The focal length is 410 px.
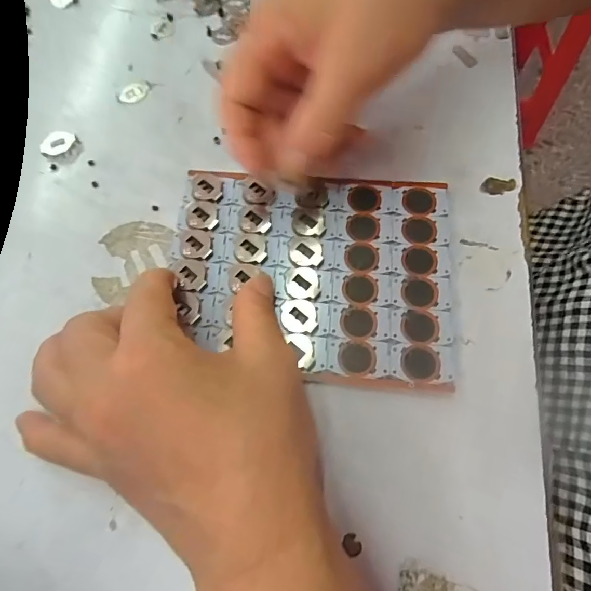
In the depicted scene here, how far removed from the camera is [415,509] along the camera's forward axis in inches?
7.13

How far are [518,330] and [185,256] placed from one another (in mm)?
175

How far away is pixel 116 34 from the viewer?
28.7 centimetres

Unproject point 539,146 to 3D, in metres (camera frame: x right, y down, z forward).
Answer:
(0.672, -0.409, 1.131)

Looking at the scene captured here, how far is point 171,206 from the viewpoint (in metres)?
0.238

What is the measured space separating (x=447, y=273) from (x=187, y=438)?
15.0cm

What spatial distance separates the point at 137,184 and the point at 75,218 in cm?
4.0

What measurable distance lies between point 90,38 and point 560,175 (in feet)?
3.870

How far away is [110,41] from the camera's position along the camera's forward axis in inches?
11.24

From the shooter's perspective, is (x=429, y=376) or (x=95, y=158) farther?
(x=95, y=158)

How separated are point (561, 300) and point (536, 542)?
0.419 ft

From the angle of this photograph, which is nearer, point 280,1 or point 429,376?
point 280,1

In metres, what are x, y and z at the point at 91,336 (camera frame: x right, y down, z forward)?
(-0.080, 0.016, 0.162)

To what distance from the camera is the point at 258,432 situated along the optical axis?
0.135m

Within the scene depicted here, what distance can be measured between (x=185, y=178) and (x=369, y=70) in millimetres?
122

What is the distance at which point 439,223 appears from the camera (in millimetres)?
225

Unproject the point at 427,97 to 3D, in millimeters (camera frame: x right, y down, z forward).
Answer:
(82, -123, 255)

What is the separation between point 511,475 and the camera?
18.3cm

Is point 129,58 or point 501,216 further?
point 129,58

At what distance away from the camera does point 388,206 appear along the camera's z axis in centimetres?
23.0

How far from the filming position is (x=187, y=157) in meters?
0.249

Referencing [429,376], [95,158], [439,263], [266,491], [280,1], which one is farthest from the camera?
[95,158]

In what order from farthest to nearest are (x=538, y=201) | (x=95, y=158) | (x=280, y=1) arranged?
1. (x=538, y=201)
2. (x=95, y=158)
3. (x=280, y=1)
